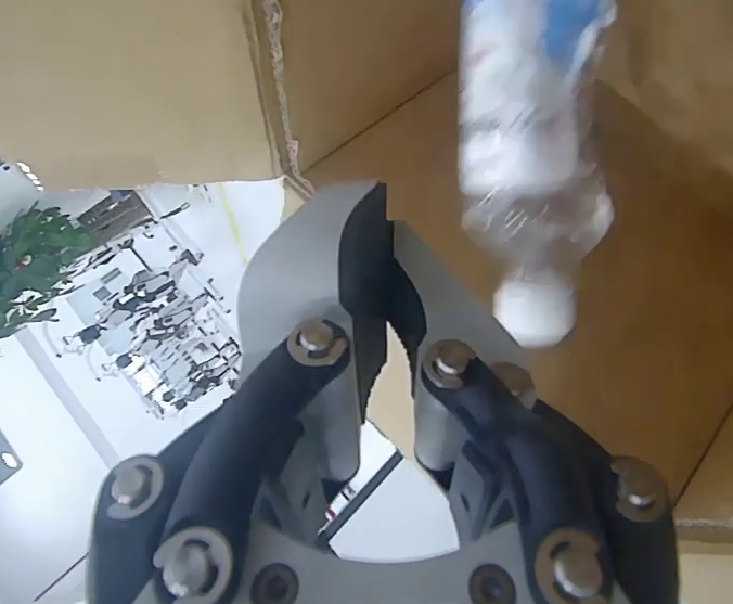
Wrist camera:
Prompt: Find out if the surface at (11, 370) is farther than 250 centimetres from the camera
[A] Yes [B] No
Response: [A] Yes

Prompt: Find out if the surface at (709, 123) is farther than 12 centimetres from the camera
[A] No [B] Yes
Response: [B] Yes

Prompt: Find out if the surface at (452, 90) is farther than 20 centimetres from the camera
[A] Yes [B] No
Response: [A] Yes

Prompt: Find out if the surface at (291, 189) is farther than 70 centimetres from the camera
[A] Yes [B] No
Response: [B] No

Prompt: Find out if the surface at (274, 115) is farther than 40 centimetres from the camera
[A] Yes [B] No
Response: [B] No

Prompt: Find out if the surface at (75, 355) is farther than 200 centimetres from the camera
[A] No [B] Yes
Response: [B] Yes

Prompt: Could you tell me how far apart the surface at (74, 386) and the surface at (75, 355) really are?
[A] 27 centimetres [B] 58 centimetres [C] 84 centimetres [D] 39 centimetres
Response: [A] 27 centimetres

